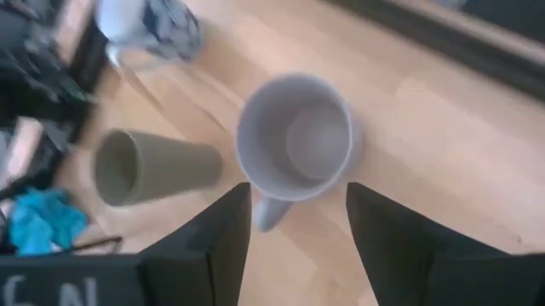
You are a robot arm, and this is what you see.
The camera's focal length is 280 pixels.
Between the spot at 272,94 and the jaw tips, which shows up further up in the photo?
The spot at 272,94.
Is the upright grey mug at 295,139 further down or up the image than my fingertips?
Up.
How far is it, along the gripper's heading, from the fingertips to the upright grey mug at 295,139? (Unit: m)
0.209 metres.
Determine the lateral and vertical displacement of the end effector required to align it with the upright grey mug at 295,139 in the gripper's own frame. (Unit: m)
Right: 0.015 metres / down: 0.042 metres.
